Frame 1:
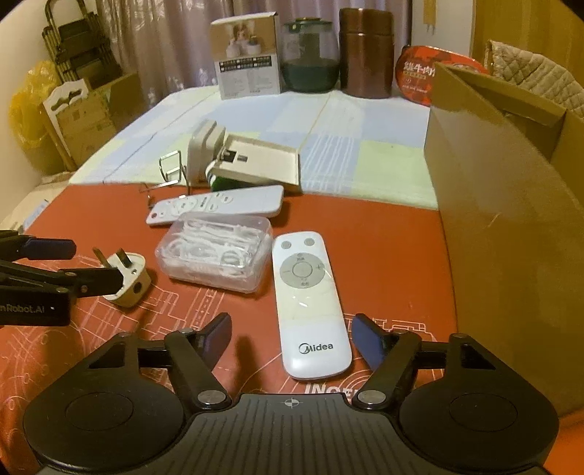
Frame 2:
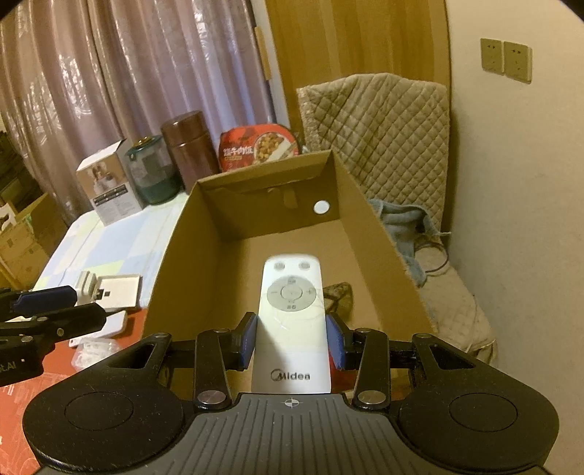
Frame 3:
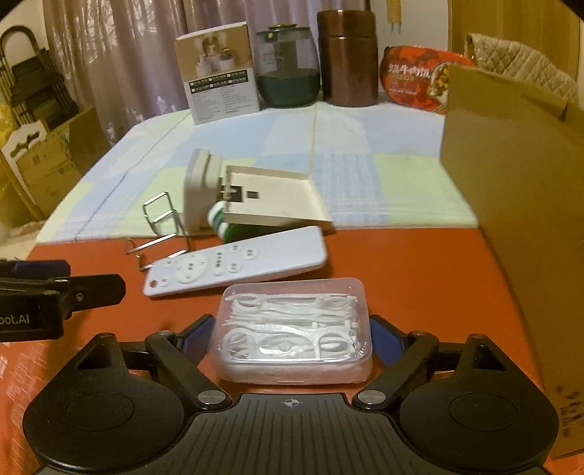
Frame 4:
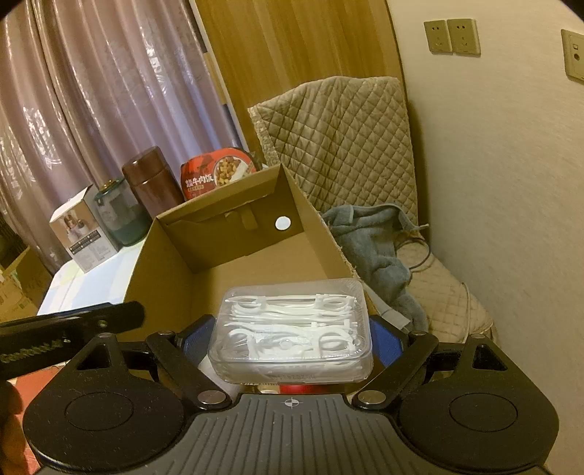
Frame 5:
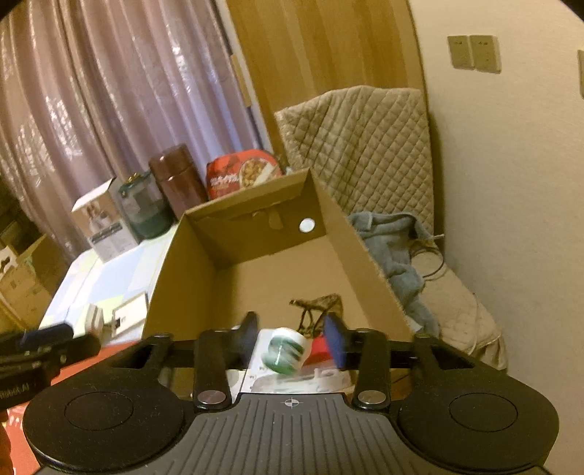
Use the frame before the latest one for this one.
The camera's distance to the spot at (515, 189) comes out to 44.1 cm.
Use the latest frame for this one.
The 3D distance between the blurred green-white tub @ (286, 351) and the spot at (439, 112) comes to 81.1 cm.
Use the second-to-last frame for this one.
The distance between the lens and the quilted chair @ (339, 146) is 65.5 cm.
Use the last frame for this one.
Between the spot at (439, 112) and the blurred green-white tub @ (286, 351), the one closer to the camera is the blurred green-white tub @ (286, 351).
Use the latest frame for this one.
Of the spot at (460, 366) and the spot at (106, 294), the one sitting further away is the spot at (106, 294).
